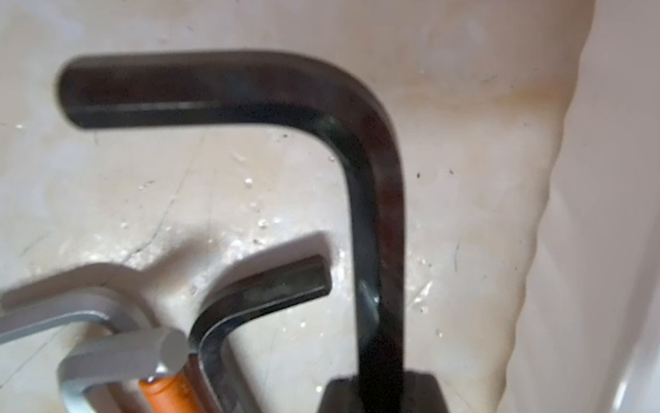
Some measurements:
Which of these two is further from the camera: point (x=279, y=357), the black hex key located at (x=351, y=125)? Answer: Point (x=279, y=357) is further away.
What distance is there between point (x=279, y=357) and the black hex key located at (x=351, y=125)? Answer: Best guess: 11.5cm.
depth check: point (x=14, y=65) vs point (x=329, y=106), which is farther Answer: Looks like point (x=14, y=65).
